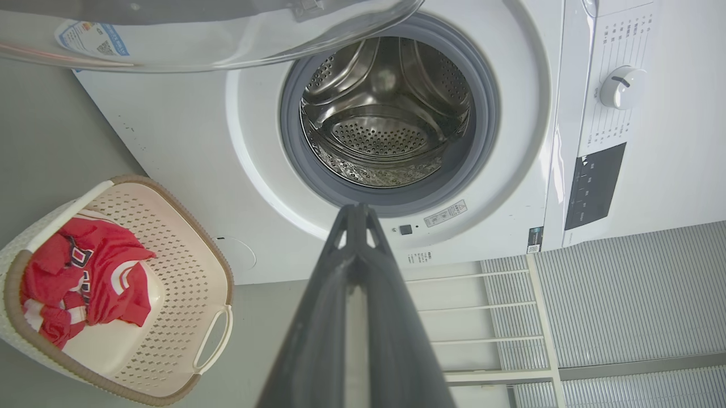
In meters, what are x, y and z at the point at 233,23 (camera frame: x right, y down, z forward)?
(-0.175, -0.237, 0.375)

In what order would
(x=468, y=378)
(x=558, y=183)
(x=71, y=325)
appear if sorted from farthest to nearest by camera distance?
(x=468, y=378)
(x=558, y=183)
(x=71, y=325)

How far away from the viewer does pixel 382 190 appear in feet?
1.780

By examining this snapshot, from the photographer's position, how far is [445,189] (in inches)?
19.44

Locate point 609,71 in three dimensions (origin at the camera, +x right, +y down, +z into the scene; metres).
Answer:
(0.343, -0.172, 0.365)

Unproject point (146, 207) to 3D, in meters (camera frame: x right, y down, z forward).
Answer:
(-0.339, 0.020, 0.429)

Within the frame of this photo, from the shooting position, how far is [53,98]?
1.356 ft

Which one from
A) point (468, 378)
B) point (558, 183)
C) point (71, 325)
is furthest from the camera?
point (468, 378)

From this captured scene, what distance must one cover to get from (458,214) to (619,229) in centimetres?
33.7

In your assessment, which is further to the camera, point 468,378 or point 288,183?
point 468,378

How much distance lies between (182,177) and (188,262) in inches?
6.37

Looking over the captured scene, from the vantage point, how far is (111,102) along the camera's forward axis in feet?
1.501

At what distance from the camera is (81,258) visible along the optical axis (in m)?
0.358

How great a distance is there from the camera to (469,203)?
0.496 m

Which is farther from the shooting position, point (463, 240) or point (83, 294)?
point (463, 240)

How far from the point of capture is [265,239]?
1.913ft

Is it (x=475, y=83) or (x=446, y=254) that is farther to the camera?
(x=446, y=254)

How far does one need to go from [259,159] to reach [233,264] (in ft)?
0.957

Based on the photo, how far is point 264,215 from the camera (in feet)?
1.790

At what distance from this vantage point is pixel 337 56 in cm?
41.3

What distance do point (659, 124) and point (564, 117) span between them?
179 mm

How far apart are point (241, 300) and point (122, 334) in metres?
0.275

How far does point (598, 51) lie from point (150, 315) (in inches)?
32.79
